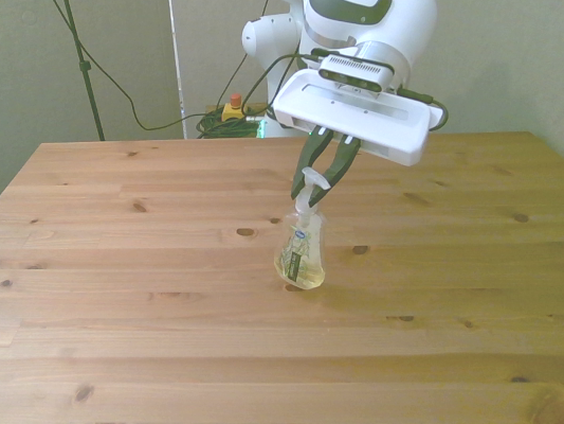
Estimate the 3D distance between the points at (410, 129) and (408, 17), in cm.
16.4
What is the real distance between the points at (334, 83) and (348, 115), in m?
0.054
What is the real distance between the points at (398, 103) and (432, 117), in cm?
4.1
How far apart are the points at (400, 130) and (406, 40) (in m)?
0.133
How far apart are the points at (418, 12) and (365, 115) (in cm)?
16.4
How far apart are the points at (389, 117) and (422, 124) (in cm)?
3.8
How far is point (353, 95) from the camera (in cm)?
53.6
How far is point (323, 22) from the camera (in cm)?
56.4
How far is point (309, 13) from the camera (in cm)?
57.4
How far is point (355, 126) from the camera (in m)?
0.509
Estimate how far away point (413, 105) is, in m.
0.498
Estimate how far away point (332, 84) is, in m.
0.549
